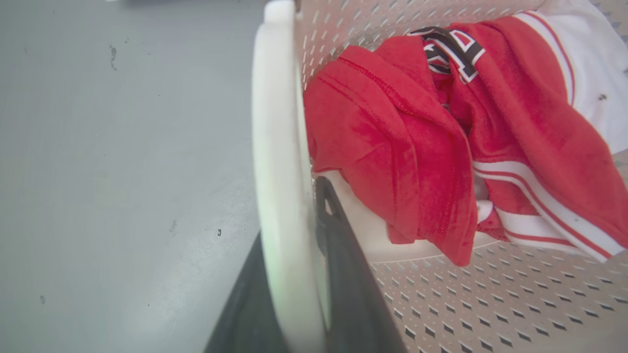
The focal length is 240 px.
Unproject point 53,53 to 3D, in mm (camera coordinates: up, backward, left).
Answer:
(200, -390, 452)

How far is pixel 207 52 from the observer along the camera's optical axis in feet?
1.319

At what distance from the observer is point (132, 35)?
398mm

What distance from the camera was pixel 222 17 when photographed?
407mm

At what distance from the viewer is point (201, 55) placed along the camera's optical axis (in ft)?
1.317

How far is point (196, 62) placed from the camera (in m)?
0.401

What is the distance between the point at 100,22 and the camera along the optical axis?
395 millimetres

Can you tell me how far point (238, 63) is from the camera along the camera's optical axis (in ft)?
1.298

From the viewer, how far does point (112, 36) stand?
0.396m

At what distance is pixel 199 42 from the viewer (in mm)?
403
